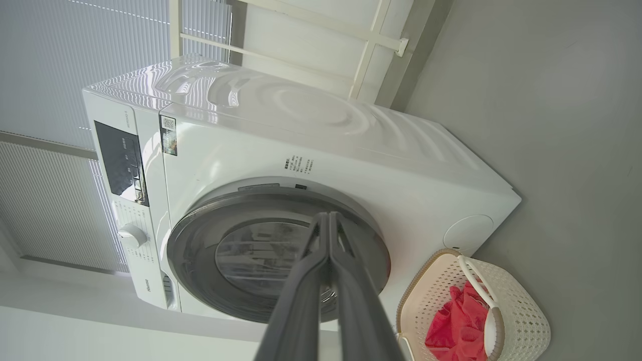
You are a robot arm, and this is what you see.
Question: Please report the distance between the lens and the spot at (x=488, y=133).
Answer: 69.5 cm or so.

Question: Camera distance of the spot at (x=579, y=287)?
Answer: Somewhere near 39.7 cm.

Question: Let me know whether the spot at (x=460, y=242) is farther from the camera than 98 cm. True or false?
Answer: false

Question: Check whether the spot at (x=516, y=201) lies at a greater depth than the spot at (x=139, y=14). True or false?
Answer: false

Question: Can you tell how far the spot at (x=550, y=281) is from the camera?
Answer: About 44.7 cm from the camera.

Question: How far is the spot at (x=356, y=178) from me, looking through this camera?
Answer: Approximately 43.7 cm.

